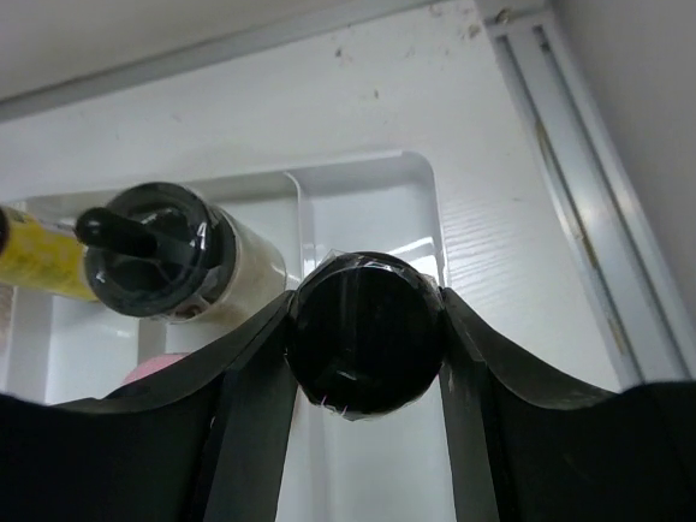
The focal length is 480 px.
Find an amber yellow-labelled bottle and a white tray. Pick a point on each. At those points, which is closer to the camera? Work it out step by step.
Amber yellow-labelled bottle: pixel (41, 253), depth ≈ 24.1 cm
White tray: pixel (373, 472), depth ≈ 28.5 cm
Depths: 24.1 < 28.5
Answer: amber yellow-labelled bottle
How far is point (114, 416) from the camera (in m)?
0.046
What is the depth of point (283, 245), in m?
0.319
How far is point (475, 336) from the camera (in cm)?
10.1
